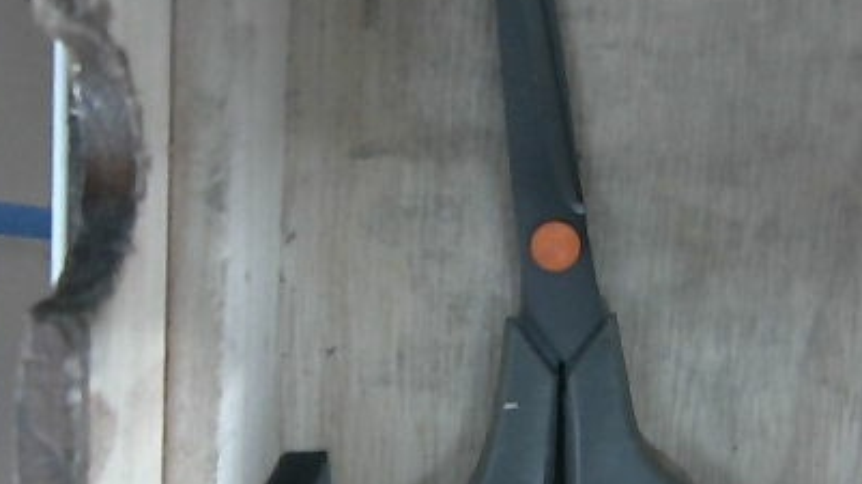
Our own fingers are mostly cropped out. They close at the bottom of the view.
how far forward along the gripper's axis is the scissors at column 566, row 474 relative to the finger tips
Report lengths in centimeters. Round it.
4 cm
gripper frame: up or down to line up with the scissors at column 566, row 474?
down
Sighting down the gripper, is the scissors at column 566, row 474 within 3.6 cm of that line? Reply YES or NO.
YES
